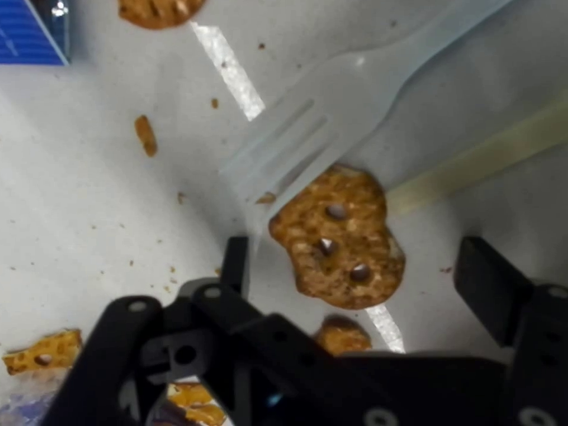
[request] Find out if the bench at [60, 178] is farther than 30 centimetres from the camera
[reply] no
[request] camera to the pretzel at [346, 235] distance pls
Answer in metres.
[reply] 0.16 metres
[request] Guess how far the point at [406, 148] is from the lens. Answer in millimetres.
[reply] 147 millimetres
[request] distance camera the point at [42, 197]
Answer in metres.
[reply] 0.16 metres
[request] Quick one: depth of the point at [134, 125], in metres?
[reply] 0.15 metres
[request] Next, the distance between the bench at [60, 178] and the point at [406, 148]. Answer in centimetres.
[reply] 12 centimetres
